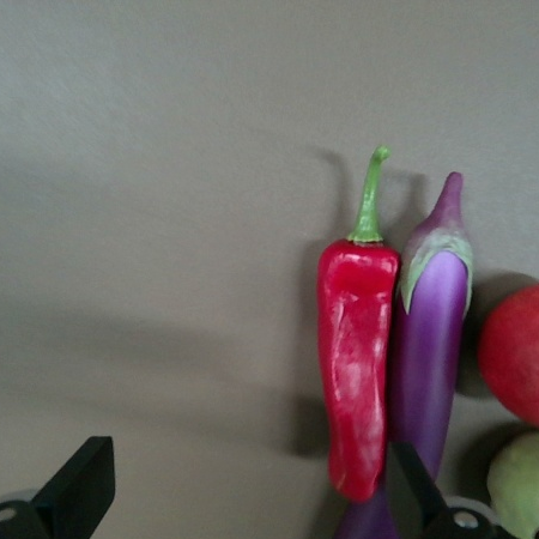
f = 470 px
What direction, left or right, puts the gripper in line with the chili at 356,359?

right

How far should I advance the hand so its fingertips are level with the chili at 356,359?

7.1 cm

